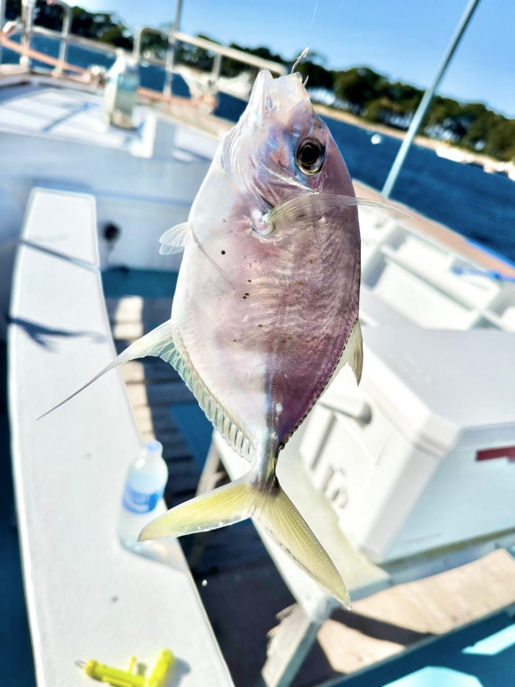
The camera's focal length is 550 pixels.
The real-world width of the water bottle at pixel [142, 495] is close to 0.075 meters.
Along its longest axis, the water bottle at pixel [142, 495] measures 0.200 meters.
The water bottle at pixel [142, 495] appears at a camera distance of 0.968 meters.
